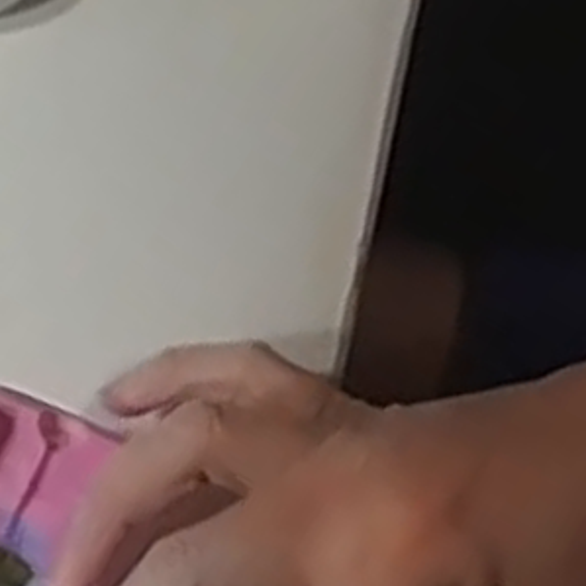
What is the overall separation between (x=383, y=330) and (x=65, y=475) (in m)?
0.220

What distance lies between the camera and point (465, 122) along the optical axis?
1104mm

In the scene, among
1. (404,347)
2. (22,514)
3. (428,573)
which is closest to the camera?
(428,573)

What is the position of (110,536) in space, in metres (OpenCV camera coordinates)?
(-0.040, 0.053, 0.305)

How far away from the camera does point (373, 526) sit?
0.296 metres

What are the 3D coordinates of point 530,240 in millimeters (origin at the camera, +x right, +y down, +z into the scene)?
(185, -42, 1103)

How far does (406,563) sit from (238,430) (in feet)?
0.152

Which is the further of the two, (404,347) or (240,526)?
(404,347)

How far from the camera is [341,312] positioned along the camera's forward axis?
37.9 centimetres

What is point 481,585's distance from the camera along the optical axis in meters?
0.293

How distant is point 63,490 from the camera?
0.321 meters

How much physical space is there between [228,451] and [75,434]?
0.040 m

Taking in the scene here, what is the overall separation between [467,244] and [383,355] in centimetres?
59.8

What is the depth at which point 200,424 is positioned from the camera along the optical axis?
12.09 inches

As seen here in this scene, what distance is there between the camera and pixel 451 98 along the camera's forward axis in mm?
1107

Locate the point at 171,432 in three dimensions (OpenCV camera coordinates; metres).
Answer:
(-0.027, 0.031, 0.307)

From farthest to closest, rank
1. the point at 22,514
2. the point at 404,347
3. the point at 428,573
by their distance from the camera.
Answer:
the point at 404,347 → the point at 22,514 → the point at 428,573

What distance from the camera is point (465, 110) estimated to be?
3.615 ft

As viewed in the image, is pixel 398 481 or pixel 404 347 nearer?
pixel 398 481

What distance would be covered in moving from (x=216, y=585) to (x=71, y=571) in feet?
0.107

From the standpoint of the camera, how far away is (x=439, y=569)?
0.957 ft

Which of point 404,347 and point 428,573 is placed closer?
point 428,573

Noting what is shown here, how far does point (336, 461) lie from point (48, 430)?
69 millimetres
